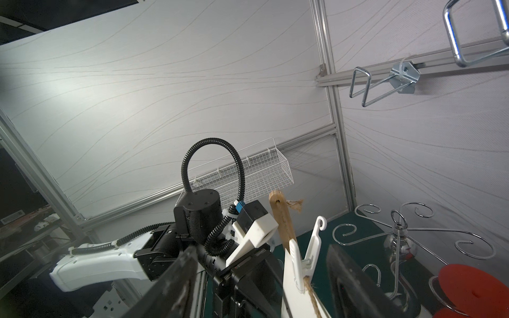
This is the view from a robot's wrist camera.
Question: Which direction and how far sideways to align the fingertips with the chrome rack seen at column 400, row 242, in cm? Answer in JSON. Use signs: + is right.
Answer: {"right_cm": 25.7}

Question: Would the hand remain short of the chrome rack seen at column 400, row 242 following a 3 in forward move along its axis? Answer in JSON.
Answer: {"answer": true}

